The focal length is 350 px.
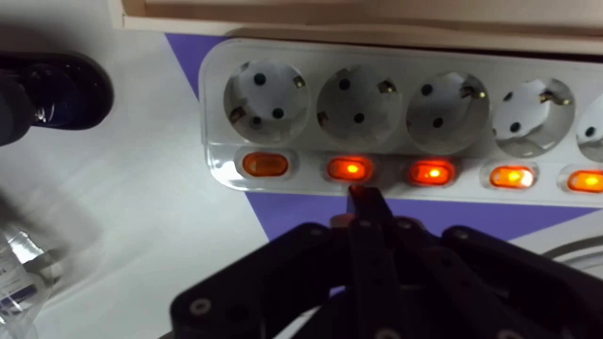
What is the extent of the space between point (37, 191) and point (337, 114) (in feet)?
0.618

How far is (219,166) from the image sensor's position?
170 millimetres

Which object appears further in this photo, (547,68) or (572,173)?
(572,173)

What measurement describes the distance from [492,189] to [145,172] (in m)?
0.197

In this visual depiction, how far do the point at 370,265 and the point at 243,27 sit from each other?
4.61 inches

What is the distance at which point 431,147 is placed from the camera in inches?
6.78

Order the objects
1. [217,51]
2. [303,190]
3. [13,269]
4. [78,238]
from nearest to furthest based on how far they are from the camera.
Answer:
1. [217,51]
2. [303,190]
3. [13,269]
4. [78,238]

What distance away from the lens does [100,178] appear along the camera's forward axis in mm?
211

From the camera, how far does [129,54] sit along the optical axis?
0.609 feet

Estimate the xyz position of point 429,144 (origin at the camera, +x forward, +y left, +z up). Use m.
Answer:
(0.173, -0.063, 0.013)

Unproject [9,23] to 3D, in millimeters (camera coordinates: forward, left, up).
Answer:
(178, 151, 76)

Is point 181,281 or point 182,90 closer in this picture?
point 182,90

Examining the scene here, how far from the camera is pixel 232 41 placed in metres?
0.145

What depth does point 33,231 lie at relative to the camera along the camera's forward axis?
22.2 cm

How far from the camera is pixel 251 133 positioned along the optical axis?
16.8 centimetres

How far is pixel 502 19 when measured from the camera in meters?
0.182

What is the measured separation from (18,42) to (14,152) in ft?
0.208

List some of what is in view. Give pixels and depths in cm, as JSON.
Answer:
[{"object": "power strip", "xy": [403, 141], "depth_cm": 16.6}]
